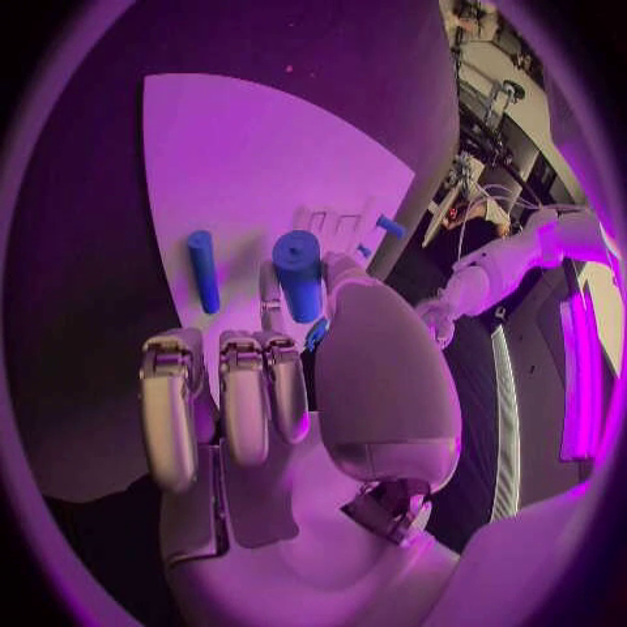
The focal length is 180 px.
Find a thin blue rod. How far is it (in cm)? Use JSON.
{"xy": [203, 271], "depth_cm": 8.9}
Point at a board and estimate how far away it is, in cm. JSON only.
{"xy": [235, 157], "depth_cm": 7.6}
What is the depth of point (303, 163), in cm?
10.9
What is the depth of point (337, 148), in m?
0.118
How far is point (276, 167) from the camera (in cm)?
9.7
